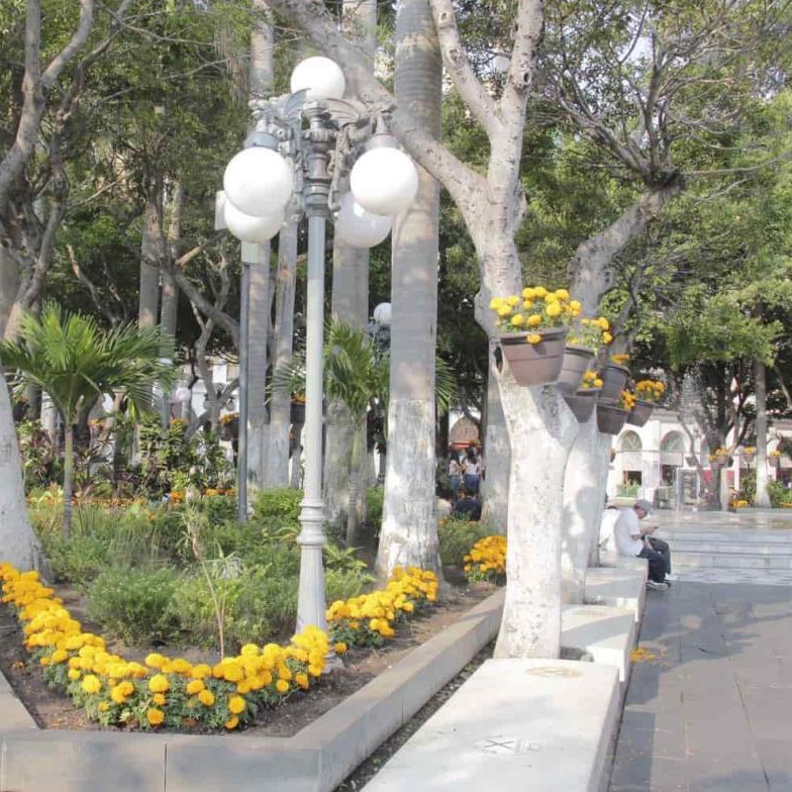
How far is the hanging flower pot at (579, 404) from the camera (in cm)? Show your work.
Opposite edges: (565, 397), (598, 397)
Physical size ≈ 24.4 cm
Size in the image = 598 - 565 = 33 px
Focal length ≈ 1100 px
Distance from the camera = focal length * physical size / size in the image = 1100 * 24.4 / 33 = 813.3 cm
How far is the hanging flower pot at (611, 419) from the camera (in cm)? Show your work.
Opposite edges: (596, 414), (627, 414)
Physical size ≈ 30.2 cm
Size in the image = 627 - 596 = 31 px
Distance from the camera = focal length * physical size / size in the image = 1100 * 30.2 / 31 = 1071.6 cm
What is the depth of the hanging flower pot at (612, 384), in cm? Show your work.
Opposite edges: (614, 364), (614, 405)
Physical size ≈ 35.0 cm
Size in the image = 405 - 364 = 41 px
Distance from the camera = focal length * physical size / size in the image = 1100 * 35.0 / 41 = 939.0 cm
